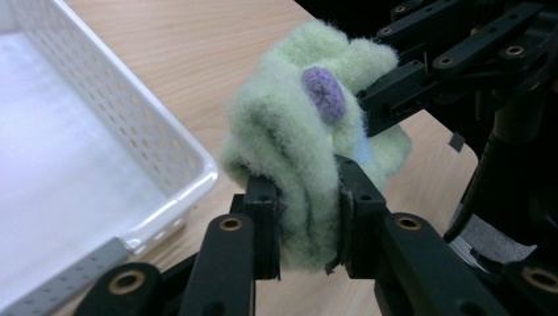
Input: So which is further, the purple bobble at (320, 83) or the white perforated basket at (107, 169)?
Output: The white perforated basket.
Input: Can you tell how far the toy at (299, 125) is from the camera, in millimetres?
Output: About 74 mm.
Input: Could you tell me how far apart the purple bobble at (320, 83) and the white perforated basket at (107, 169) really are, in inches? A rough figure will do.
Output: About 8 in.
